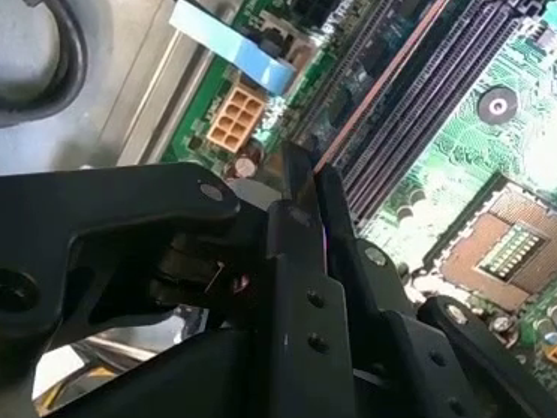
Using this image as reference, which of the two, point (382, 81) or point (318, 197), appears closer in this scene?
point (318, 197)

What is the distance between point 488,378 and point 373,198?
3.63 inches

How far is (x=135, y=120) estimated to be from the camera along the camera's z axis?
0.640 feet

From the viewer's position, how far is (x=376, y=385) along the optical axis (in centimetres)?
8.8

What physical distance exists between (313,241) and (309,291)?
24 millimetres

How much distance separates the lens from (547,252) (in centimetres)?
20.1

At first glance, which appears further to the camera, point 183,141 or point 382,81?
point 183,141

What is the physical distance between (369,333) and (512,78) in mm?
108

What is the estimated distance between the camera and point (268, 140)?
0.177 m

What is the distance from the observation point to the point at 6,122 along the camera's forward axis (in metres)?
0.189

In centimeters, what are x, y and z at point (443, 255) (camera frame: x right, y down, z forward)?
(5.6, 1.6, 20.2)

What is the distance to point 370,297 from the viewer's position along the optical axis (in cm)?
10.8

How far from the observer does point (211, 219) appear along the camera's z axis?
0.345 ft

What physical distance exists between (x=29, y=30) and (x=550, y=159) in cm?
16.8

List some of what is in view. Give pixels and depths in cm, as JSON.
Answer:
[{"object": "ram", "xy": [394, 66], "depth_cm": 16.2}]

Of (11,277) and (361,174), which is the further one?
(361,174)

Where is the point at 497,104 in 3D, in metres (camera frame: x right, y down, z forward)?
(0.066, -0.031, 0.176)

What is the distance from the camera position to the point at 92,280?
0.093m
